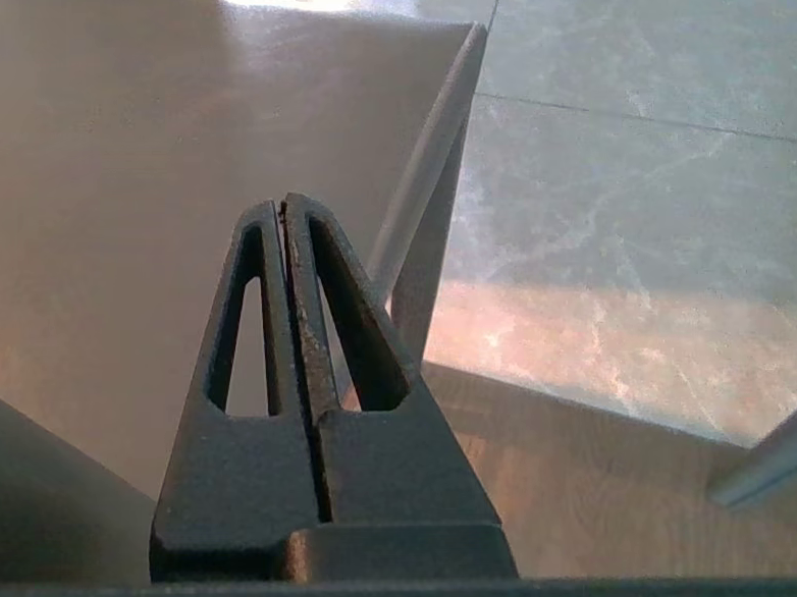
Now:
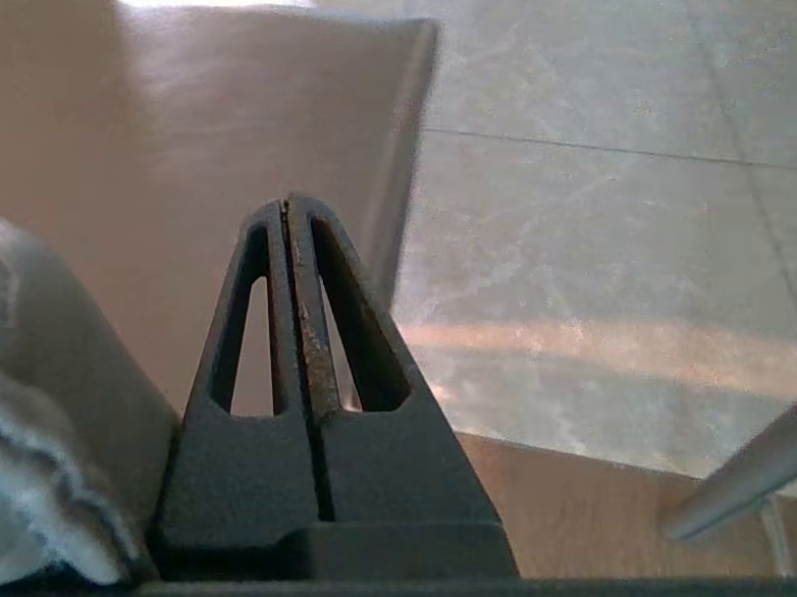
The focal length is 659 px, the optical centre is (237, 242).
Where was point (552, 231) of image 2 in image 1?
[630, 204]
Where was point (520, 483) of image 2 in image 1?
[568, 437]
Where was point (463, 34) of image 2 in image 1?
[559, 7]
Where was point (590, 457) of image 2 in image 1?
[644, 421]
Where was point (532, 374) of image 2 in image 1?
[593, 338]
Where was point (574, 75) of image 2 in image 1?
[672, 52]
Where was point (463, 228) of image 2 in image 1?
[537, 195]
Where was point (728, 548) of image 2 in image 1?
[780, 520]
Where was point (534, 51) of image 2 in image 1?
[632, 26]
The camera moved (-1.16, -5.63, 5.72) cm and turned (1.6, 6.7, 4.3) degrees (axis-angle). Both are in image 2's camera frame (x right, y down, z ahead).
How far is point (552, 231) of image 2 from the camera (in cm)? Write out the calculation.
In image 1: (630, 204)
Lens distortion: small
Corrected for the turn = (630, 204) rotated by (-1.6, -6.7, -4.3) degrees = (528, 199)
Disparity in y = 199 - 231 = -32 px
Pixels from centre = 199 - 242 = -43 px
Depth = (focal length * move down - pixels from centre * move ahead) / disparity = (659 * (-5.63) - (-43) * 5.72) / (-32) = (-3710.17 - (-245.96)) / (-32) = -3464.21 / (-32) = 108.3 cm
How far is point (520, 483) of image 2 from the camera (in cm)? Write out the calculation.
In image 1: (568, 437)
Lens distortion: small
Corrected for the turn = (568, 437) rotated by (-1.6, -6.7, -4.3) degrees = (492, 425)
Disparity in y = 425 - 483 = -58 px
Pixels from centre = 425 - 242 = 183 px
Depth = (focal length * move down - pixels from centre * move ahead) / disparity = (659 * (-5.63) - 183 * 5.72) / (-58) = (-3710.17 - 1046.76) / (-58) = -4756.93 / (-58) = 82.0 cm
